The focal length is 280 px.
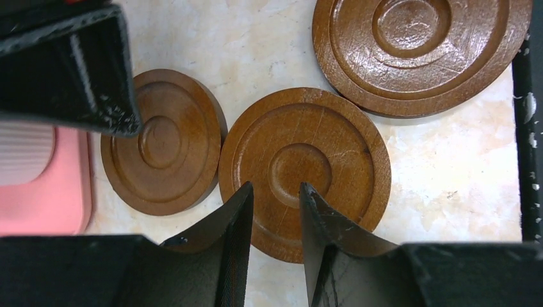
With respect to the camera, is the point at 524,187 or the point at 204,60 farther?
the point at 204,60

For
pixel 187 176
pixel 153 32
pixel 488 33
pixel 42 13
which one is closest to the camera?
pixel 42 13

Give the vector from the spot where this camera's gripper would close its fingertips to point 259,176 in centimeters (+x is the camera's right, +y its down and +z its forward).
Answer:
(-1.1, -0.4, 3.3)

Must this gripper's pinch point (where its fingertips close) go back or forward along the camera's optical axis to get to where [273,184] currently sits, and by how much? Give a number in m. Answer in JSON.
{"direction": "forward", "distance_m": 0.031}

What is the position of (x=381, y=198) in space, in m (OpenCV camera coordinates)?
(0.060, 0.026, 0.157)

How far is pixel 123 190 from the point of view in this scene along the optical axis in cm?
21.4

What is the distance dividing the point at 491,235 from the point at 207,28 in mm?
225

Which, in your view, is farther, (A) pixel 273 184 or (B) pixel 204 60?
(B) pixel 204 60

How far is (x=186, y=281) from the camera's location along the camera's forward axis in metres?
0.048

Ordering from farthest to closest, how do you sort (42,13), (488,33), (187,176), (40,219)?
(40,219), (187,176), (488,33), (42,13)

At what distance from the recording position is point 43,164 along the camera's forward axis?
243 millimetres

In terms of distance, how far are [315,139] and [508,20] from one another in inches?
4.57

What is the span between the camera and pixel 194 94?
0.196 m

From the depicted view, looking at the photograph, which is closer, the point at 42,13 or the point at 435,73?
the point at 42,13

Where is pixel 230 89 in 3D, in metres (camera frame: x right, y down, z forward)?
(-0.032, -0.046, 0.198)

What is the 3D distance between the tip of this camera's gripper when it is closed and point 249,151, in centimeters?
4.4

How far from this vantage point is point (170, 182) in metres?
0.204

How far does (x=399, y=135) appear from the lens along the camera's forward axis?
16.4 centimetres

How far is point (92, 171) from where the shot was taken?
9.42 inches

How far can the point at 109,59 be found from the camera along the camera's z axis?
137 mm

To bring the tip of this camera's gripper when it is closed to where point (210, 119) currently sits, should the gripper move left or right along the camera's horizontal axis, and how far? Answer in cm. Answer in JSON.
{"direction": "left", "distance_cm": 4.5}

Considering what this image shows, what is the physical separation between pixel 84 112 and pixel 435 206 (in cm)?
19.4

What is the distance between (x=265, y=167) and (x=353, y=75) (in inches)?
3.07

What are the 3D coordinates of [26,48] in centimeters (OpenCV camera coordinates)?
(-9.8, -4.1, 10.7)

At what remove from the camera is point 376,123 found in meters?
0.168

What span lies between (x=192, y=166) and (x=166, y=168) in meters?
0.023

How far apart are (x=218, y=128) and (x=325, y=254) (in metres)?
0.136
